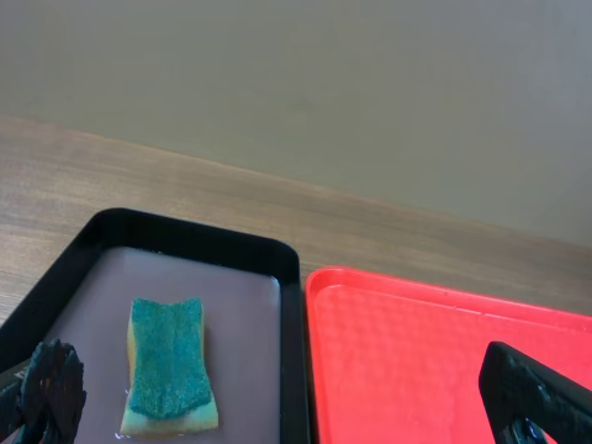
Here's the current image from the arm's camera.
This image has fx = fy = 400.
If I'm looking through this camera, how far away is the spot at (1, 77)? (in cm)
roughly 52.7 cm
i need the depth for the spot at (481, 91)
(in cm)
roughly 56.5 cm
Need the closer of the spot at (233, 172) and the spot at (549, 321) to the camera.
the spot at (549, 321)
